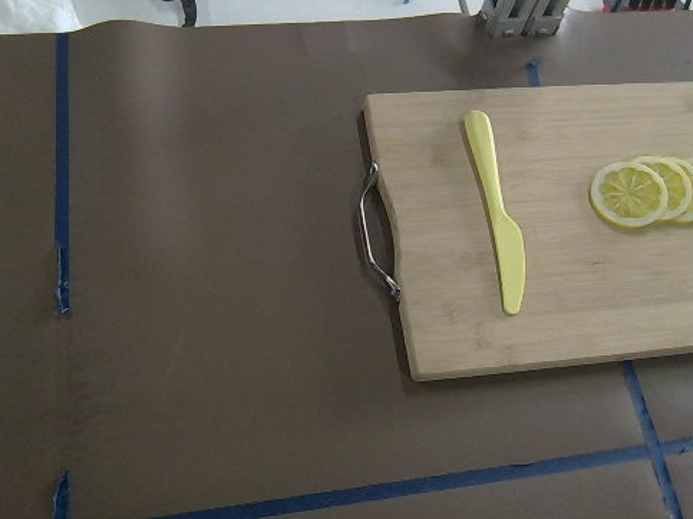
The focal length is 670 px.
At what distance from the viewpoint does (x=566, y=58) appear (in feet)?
2.023

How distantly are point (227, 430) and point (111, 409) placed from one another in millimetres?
78

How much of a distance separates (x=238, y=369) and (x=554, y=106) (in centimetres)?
34.4

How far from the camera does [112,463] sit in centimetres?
42.5

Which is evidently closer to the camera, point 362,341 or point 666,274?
point 362,341

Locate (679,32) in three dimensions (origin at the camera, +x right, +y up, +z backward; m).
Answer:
(0.320, 0.218, -0.648)

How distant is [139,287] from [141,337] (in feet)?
0.124

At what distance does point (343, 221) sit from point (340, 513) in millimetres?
215

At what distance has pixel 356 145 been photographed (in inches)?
21.63

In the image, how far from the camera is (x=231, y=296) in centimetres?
48.2

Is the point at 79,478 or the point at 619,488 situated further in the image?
the point at 619,488

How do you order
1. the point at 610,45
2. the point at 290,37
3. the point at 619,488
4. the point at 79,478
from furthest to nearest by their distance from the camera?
the point at 610,45, the point at 290,37, the point at 619,488, the point at 79,478

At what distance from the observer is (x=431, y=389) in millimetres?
470

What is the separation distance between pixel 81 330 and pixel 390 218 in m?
0.238

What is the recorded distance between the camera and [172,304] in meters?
0.475

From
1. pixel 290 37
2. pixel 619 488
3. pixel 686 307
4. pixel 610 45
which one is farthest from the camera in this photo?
pixel 610 45

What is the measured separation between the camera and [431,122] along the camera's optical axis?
550 mm

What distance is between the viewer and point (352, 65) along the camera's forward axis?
0.584 metres

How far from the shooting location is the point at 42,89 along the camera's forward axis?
1.767ft

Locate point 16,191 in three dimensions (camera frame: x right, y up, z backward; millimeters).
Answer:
(-245, 51, -498)

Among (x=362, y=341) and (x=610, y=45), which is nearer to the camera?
(x=362, y=341)

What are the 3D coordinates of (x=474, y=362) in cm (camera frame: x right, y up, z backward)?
(8.9, -7.2, -46.5)
